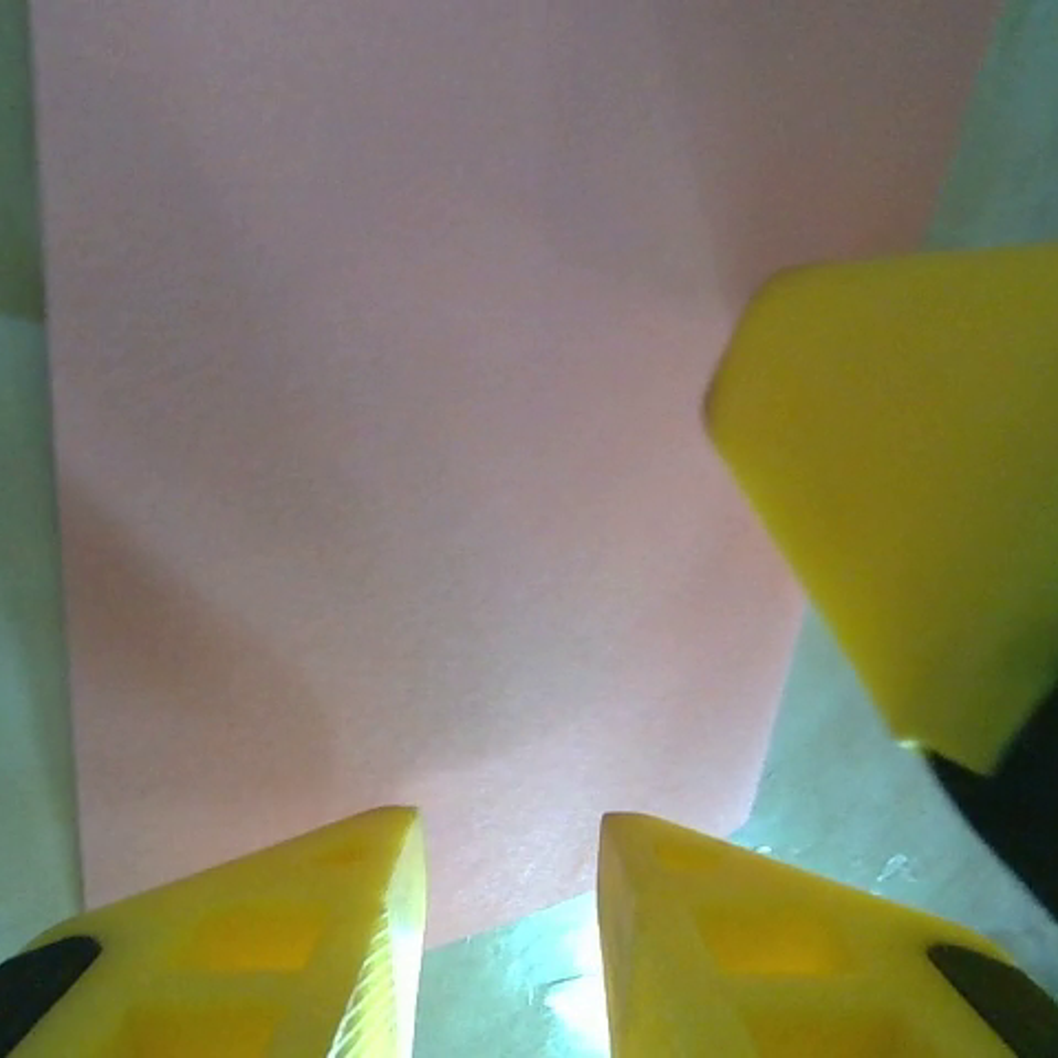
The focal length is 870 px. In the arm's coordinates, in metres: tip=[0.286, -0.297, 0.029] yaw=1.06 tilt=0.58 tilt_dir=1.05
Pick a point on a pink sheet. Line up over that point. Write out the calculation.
Pink sheet: at (404, 270)
Going straight down, the gripper lands at: (448, 778)
Gap right in the image ≈ -0.003 m
Gap up in the image ≈ 0.059 m
Image right, in the arm's axes = (cos(yaw), sin(yaw)) = (cos(1.06), sin(1.06)) = (0.489, 0.872)
Image up, in the arm's axes = (-sin(yaw), cos(yaw)) = (-0.872, 0.489)
Move = gap right · image right + gap up · image up = -0.003 · (0.489, 0.872) + 0.059 · (-0.872, 0.489) = (-0.053, 0.026) m
Target = tip + move = (0.286, -0.297) + (-0.053, 0.026) = (0.233, -0.271) m
Length of the move = √((-0.053)² + 0.026²) = 0.059 m
Already lined up (within 0.02 m)? 0.059 ≥ 0.02, so no
